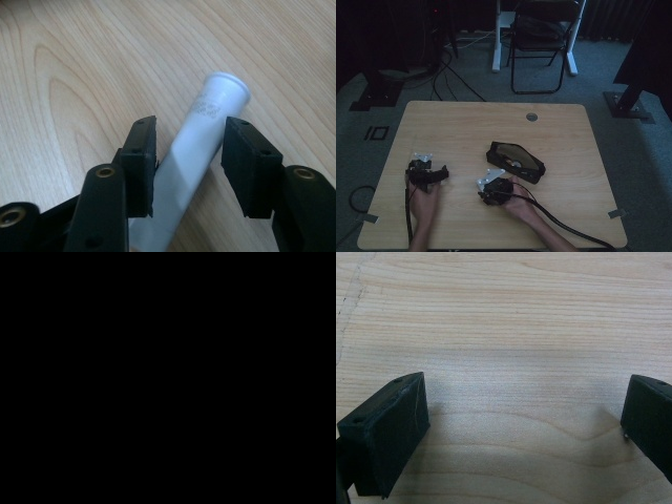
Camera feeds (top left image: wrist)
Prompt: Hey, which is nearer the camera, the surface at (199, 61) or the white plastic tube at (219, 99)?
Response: the white plastic tube at (219, 99)

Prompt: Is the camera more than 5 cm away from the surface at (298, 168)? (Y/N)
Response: Y

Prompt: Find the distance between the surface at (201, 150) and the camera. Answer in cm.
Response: 9.2 cm

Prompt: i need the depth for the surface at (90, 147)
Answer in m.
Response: 0.122 m

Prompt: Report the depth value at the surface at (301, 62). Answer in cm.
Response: 15.2 cm

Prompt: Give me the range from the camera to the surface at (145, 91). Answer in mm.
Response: 137 mm

